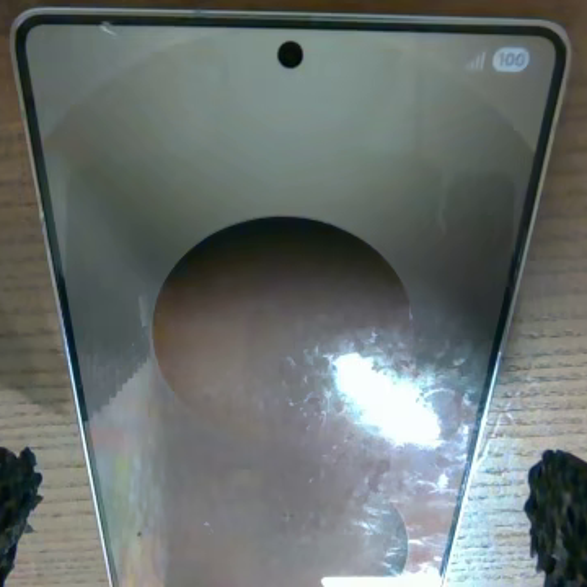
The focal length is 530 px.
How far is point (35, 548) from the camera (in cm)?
12.7
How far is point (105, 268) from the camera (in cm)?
8.9
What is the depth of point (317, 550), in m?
0.118
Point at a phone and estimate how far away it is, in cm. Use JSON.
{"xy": [291, 157], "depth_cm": 8.1}
